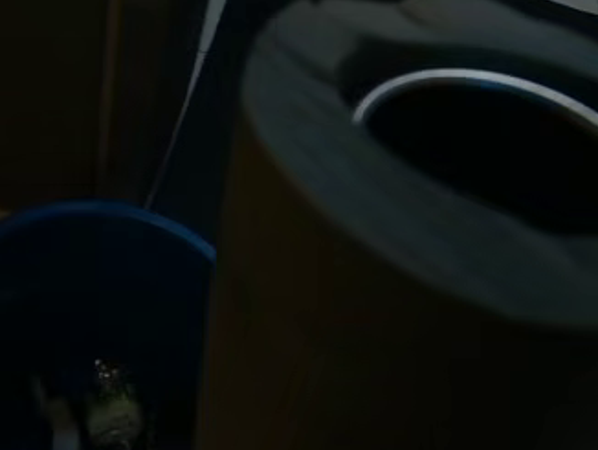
- camera depth of the spot at pixel (103, 116): 727 millimeters
- true distance the spot at pixel (422, 313) to the spot at pixel (230, 406): 22 millimeters
- measured depth of the spot at pixel (534, 32): 65 millimeters
- the spot at pixel (569, 384) camera depth: 44 millimeters
- depth at the spot at pixel (83, 107): 722 millimeters
- the spot at pixel (318, 320) depth (from camera): 47 millimeters
- the spot at pixel (230, 406) z-depth: 59 millimeters
- the spot at pixel (534, 32) distance from the spot at pixel (318, 320): 33 millimeters
